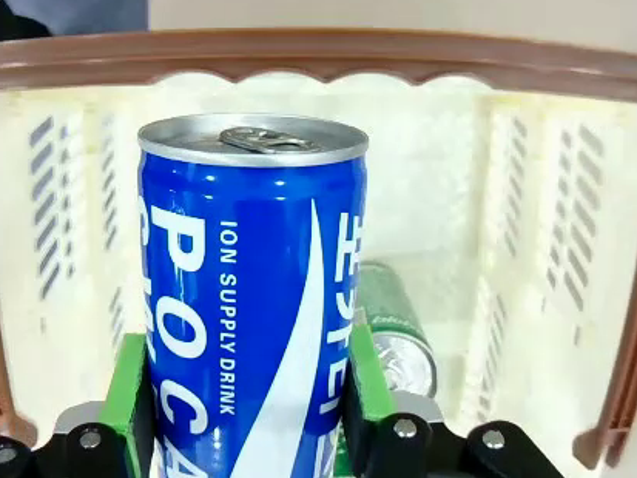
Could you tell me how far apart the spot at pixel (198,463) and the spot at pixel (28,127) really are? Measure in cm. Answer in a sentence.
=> The estimated distance from the spot at pixel (28,127) to the spot at pixel (198,463) is 15.2 cm.
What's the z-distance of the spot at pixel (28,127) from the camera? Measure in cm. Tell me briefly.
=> The depth of the spot at pixel (28,127) is 19.9 cm.
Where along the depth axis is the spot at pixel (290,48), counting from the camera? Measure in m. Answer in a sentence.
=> From the lens, the spot at pixel (290,48) is about 0.153 m away.
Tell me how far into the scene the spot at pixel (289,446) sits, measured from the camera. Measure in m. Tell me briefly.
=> The depth of the spot at pixel (289,446) is 0.123 m.
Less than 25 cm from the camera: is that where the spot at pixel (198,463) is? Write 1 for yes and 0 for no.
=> 1
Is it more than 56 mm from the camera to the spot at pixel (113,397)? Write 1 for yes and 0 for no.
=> 1
